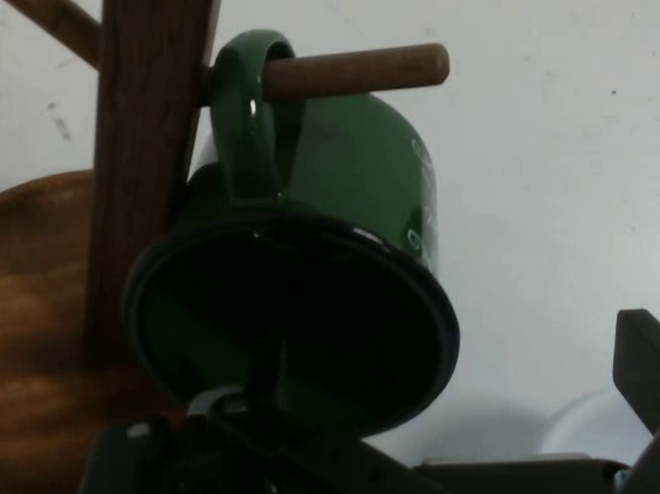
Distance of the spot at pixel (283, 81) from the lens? I'd say 18.5 centimeters.
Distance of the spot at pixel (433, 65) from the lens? I'd say 17.4 centimeters.
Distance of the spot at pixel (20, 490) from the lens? I'd say 23.8 centimeters.
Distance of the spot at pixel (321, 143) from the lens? I'd say 20.5 centimeters.
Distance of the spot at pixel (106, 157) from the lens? I'd say 20.3 centimeters.
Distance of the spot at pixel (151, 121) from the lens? I'd say 19.1 centimeters.
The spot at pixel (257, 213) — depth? Maybe 18.3 centimeters.
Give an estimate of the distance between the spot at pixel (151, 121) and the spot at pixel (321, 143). Roughly 4.6 centimeters.
